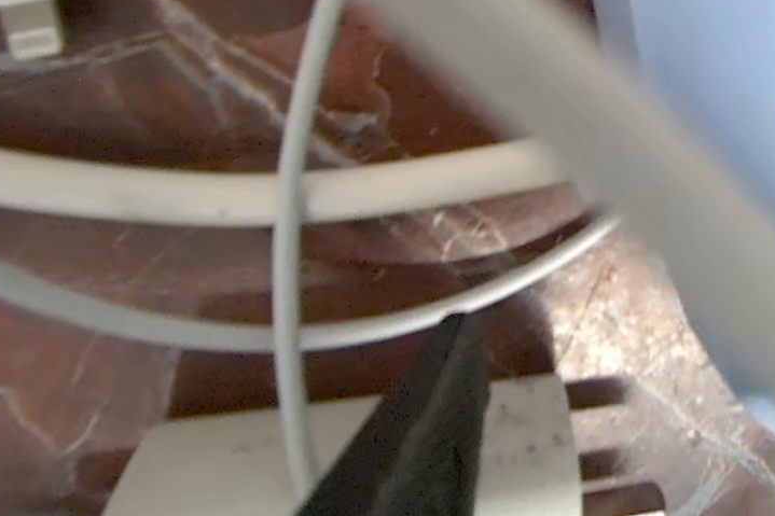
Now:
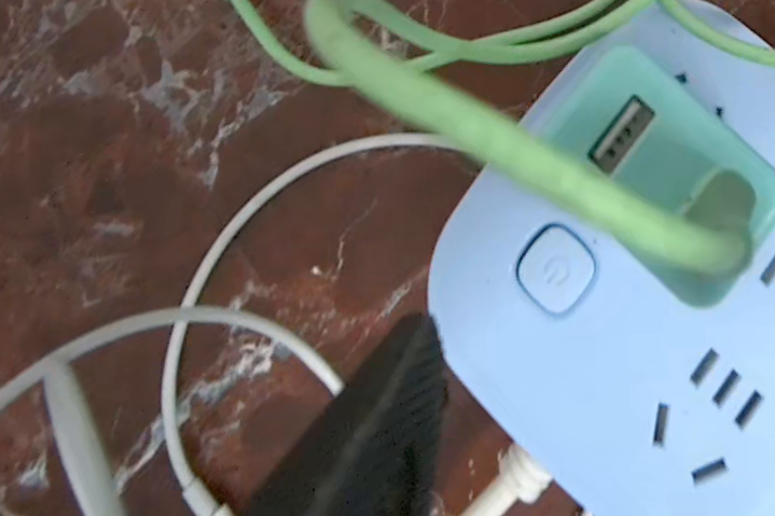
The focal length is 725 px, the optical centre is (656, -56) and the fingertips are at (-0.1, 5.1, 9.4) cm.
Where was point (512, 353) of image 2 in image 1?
out of view
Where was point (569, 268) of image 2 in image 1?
out of view
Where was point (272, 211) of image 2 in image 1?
out of view
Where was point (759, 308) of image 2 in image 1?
out of view
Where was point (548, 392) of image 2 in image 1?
[747, 77]
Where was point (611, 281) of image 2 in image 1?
out of view
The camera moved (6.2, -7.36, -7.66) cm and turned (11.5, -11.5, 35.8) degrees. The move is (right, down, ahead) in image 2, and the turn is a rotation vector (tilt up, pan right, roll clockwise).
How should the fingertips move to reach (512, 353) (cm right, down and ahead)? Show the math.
Match in image 1: out of view, so can't triangulate
Depth: about 15.8 cm
Right of the camera: about -3.1 cm
Down from the camera: about 8.4 cm
From the fingertips = (right, down, depth) - fingertips = (-3.1, 8.4, 15.8) - (-0.1, 5.1, 9.4) = (-3.0, 3.3, 6.4) cm
Between the fingers? no
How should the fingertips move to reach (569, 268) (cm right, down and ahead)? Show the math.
Match in image 1: out of view, so can't triangulate
Depth: about 16.0 cm
Right of the camera: about -1.9 cm
Down from the camera: about 6.7 cm
From the fingertips = (right, down, depth) - fingertips = (-1.9, 6.7, 16.0) - (-0.1, 5.1, 9.4) = (-1.8, 1.6, 6.6) cm
Between the fingers? no
